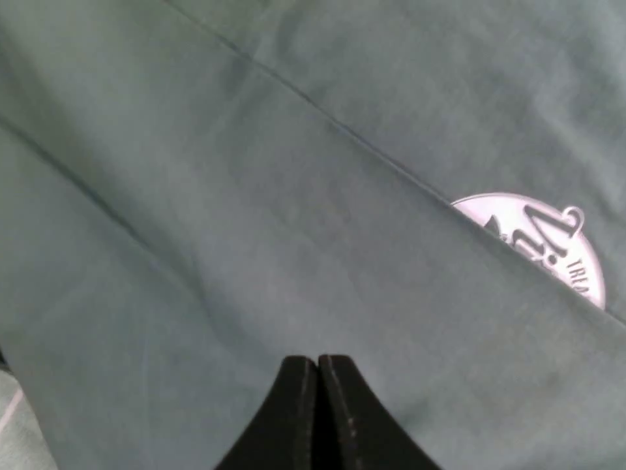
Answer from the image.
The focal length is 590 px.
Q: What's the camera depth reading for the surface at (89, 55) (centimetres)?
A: 25.9 cm
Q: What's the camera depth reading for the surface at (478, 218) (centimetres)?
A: 24.5 cm
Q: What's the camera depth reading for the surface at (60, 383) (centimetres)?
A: 24.3 cm
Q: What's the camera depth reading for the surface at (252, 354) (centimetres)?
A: 24.2 cm
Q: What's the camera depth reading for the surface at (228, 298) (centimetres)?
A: 24.5 cm
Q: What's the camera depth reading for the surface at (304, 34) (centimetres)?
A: 25.6 cm
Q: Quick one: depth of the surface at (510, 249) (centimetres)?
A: 24.3 cm
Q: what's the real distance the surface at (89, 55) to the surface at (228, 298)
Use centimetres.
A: 12.3 cm
